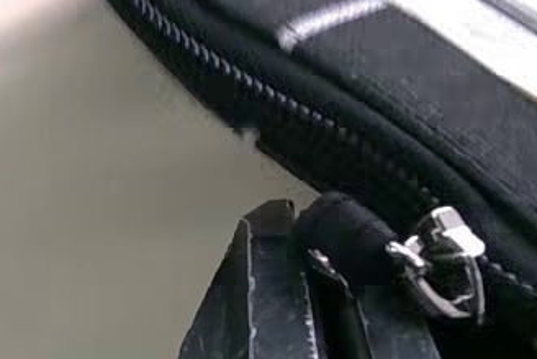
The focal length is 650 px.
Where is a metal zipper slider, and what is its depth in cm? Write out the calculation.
Location: (436, 259)
Endpoints: (417, 223), (483, 319)
Size in the image = √((483 - 417)² + (319 - 223)²) = 116 px
Real size ≈ 1.2 cm
Distance from the camera = focal length · real size / size in the image = 650 · 1.2 / 116 = 6.7 cm
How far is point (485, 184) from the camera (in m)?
0.074
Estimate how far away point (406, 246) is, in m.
0.071
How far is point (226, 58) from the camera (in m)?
0.081
